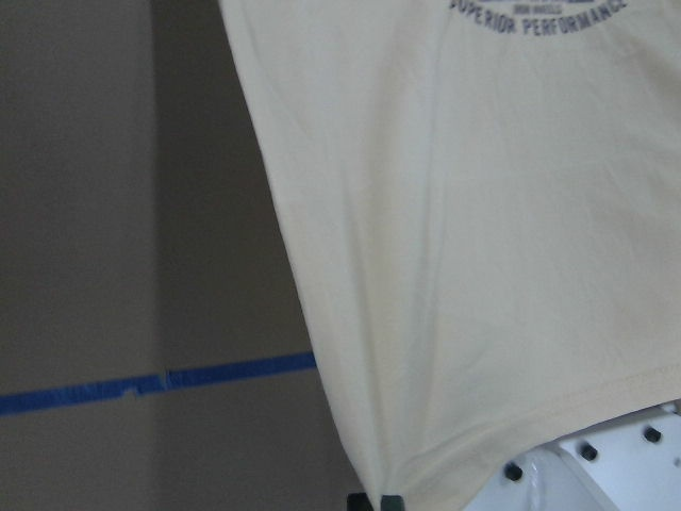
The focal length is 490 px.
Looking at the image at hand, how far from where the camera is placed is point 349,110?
0.23 metres

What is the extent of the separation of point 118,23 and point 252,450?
0.23 meters

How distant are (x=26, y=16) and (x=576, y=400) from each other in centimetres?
31.8

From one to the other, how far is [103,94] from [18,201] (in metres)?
0.07

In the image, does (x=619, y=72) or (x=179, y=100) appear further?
(x=619, y=72)

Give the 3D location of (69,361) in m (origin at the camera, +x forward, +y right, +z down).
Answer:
(0.243, -0.133, 0.051)

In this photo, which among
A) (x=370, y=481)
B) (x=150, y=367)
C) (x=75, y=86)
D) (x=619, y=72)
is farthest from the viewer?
(x=619, y=72)

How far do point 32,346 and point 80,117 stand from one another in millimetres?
112

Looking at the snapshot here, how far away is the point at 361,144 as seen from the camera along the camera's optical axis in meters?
0.23

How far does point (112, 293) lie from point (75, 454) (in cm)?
8.1

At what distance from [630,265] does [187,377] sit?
253 millimetres

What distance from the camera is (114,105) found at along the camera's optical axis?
24.0 centimetres

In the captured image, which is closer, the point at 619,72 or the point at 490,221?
the point at 490,221

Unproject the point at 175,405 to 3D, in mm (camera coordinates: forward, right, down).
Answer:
(256, -86, 76)

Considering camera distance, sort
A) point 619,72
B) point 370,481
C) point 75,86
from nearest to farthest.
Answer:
point 370,481 → point 75,86 → point 619,72

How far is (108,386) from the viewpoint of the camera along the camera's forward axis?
0.25m

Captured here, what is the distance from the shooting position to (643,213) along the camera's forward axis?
288mm

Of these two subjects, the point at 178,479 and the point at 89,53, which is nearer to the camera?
the point at 89,53

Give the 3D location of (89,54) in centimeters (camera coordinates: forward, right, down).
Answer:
(23.5, -11.9, -9.7)

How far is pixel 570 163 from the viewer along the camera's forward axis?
0.29 metres

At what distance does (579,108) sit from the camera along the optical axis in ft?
0.96

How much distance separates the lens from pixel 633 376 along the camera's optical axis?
26.1 centimetres

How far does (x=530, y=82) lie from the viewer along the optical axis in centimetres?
28.6
